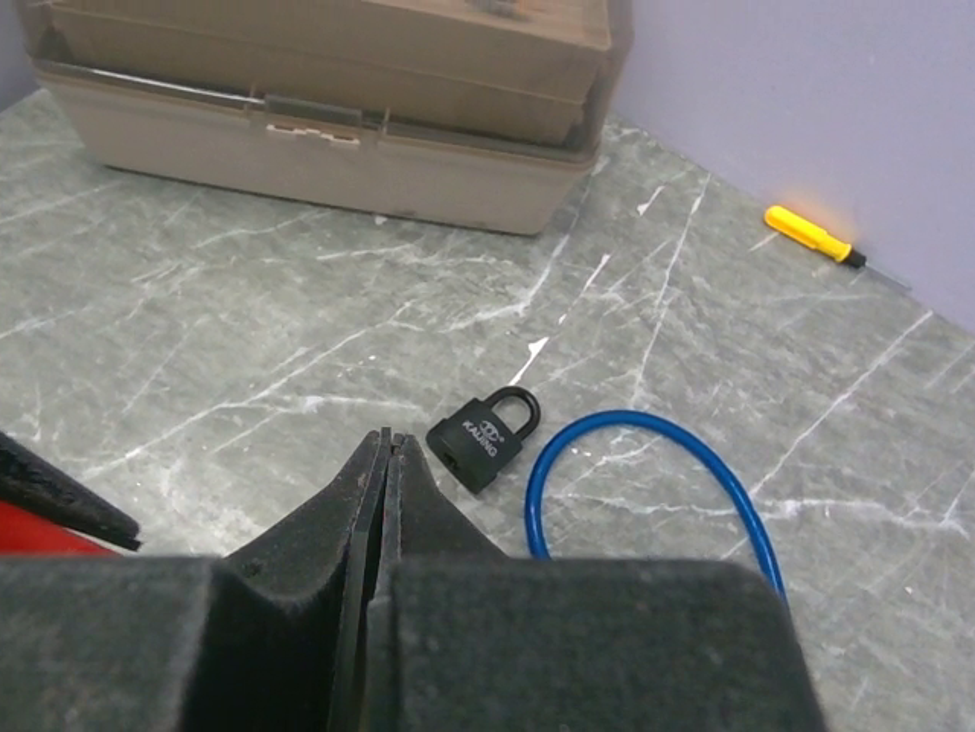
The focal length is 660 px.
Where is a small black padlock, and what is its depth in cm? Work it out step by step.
Location: (473, 441)
Edges: (464, 407), (514, 456)
Span in pixels = sqrt((514 - 464)^2 + (456 - 407)^2) = 70 px
Physical span ≈ 5.1 cm
Depth = focal length * physical span / span in pixels = 660 * 5.1 / 70 = 48.1 cm
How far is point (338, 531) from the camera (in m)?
0.088
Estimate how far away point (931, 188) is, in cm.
55.2
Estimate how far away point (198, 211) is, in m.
0.566
